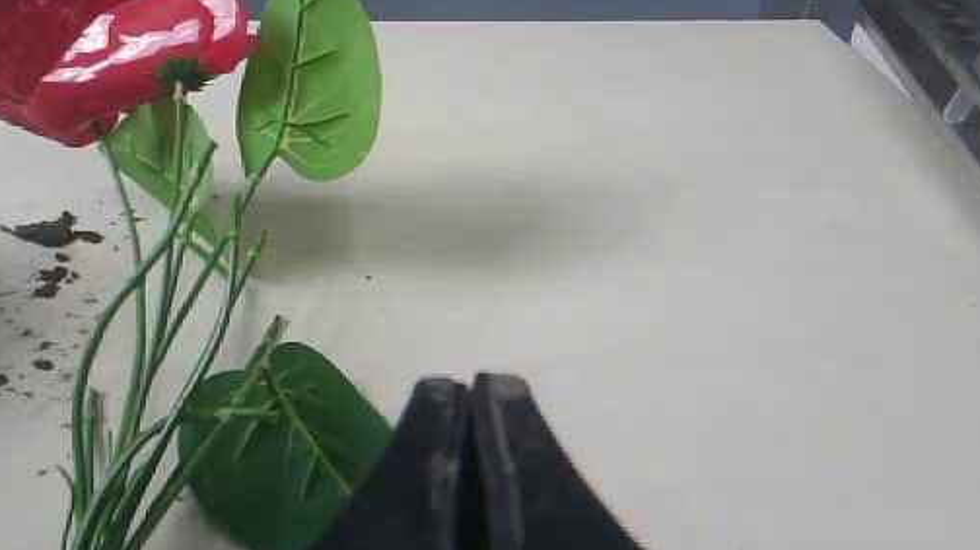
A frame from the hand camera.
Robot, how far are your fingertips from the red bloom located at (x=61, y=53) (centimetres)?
Approximately 39.4 cm

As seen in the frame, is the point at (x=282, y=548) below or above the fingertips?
Below

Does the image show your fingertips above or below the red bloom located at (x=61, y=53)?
Below

